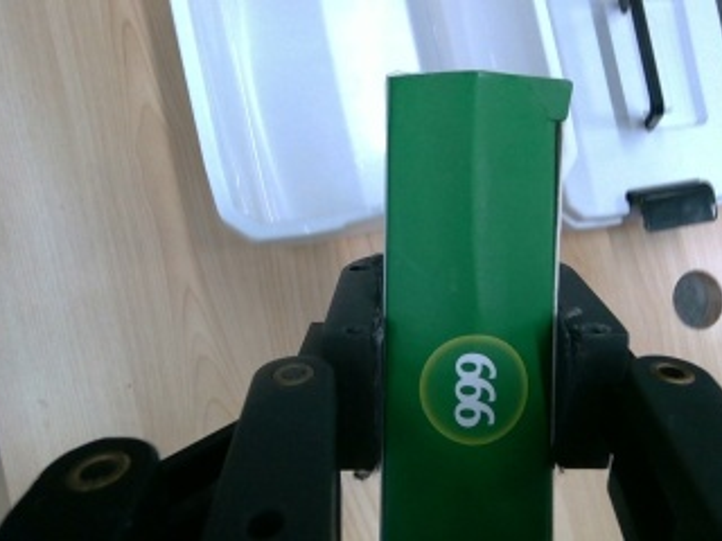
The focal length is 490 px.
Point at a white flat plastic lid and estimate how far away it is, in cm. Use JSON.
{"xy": [637, 102], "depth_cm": 37.4}
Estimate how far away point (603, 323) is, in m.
0.078
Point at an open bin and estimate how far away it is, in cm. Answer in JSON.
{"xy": [287, 113], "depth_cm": 34.4}
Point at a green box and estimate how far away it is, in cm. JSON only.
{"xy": [472, 282], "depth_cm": 8.0}
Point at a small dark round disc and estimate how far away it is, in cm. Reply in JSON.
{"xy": [698, 298], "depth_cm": 40.7}
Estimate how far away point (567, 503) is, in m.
0.369
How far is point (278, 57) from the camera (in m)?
0.345
